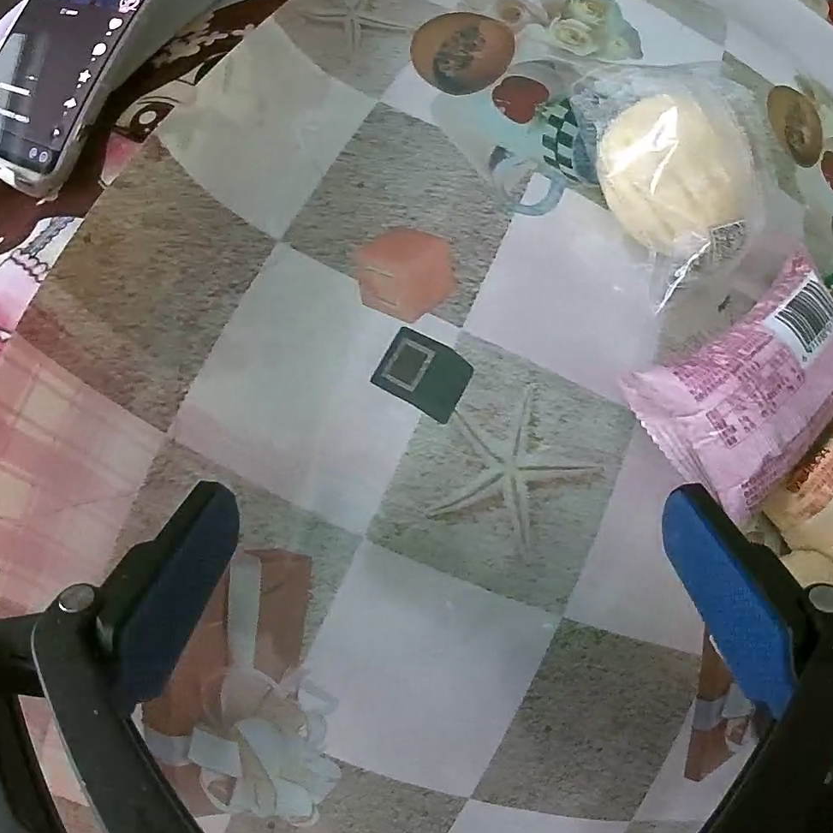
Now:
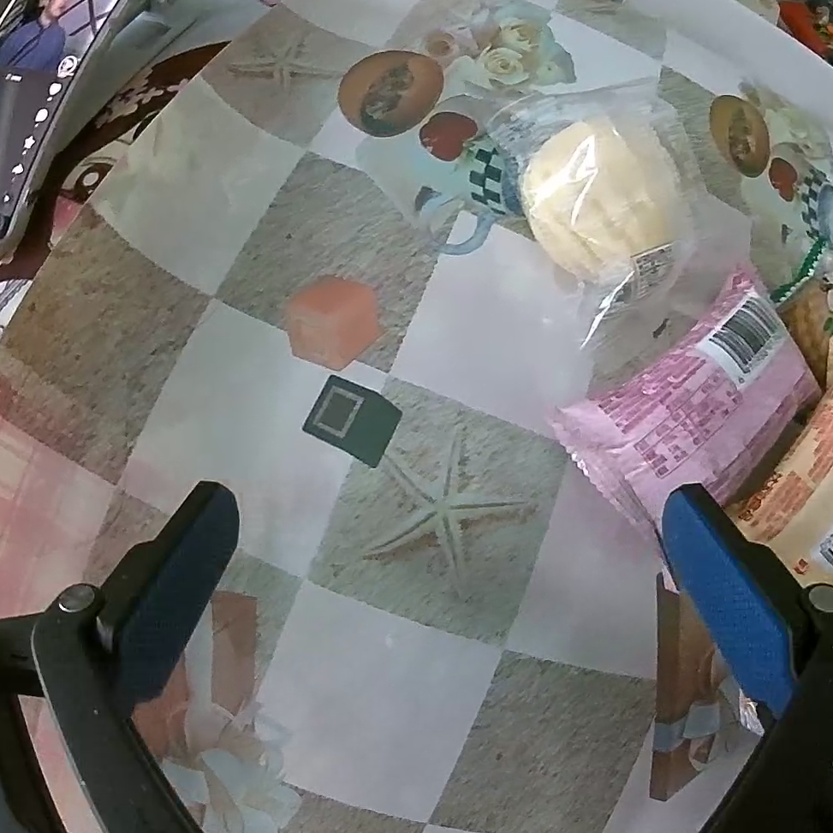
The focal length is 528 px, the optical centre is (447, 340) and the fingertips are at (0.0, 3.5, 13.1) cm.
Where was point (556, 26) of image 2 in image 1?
[623, 4]
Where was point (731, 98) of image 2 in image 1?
[787, 89]
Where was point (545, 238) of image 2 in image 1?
[620, 205]
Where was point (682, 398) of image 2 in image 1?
[752, 371]
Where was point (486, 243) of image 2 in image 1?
[558, 206]
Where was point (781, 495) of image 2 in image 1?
[827, 470]
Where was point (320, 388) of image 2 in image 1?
[390, 339]
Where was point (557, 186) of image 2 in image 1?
[638, 153]
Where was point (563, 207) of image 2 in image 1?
[643, 175]
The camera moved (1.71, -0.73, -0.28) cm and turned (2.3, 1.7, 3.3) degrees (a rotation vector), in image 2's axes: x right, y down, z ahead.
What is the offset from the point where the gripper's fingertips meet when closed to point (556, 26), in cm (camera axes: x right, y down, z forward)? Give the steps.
In image 1: (623, 4)
Lens distortion: too large to triangulate
Depth by eye ≈ 22.0 cm
Right of the camera ≈ 5.3 cm
Down from the camera ≈ -15.3 cm
From the fingertips = (right, down, depth) − fingertips = (5.3, -15.3, 22.0) − (0.0, 3.5, 13.1) = (5.3, -18.8, 8.9) cm
Between the fingers? no
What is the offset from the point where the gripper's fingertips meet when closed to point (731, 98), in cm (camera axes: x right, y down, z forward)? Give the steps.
In image 1: (787, 89)
Lens distortion: too large to triangulate
Depth by eye ≈ 22.9 cm
Right of the camera ≈ 15.1 cm
Down from the camera ≈ -12.9 cm
From the fingertips = (right, down, depth) − fingertips = (15.1, -12.9, 22.9) − (0.0, 3.5, 13.1) = (15.1, -16.4, 9.8) cm
Between the fingers? no
